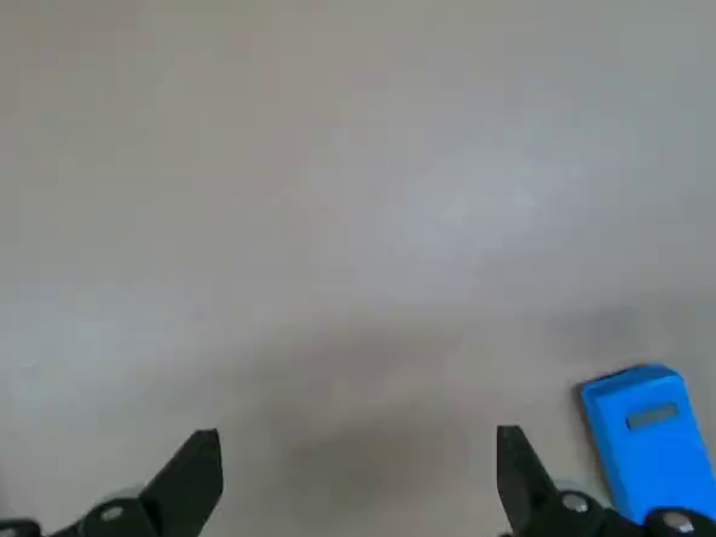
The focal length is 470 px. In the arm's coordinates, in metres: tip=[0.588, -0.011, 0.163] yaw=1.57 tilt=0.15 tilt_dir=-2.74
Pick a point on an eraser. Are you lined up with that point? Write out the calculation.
Eraser: at (653, 438)
Going straight down, the gripper lands at: (391, 353)
Error right in the image ≈ 0.156 m
Error up in the image ≈ -0.046 m
Image right, in the arm's axes = (cos(yaw), sin(yaw)) = (cos(1.57), sin(1.57)) = (0.001, 1.000)
Image up, in the arm's axes = (-sin(yaw), cos(yaw)) = (-1.000, 0.001)
Move = error right · image right + error up · image up = 0.156 · (0.001, 1.000) + (-0.046) · (-1.000, 0.001) = (0.046, 0.156) m
Goal = tip + move = (0.588, -0.011) + (0.046, 0.156) = (0.634, 0.145) m
Length of the move = √(0.046² + 0.156²) = 0.163 m
Lined up (within 0.02 m)? 0.163 ≥ 0.02, so no
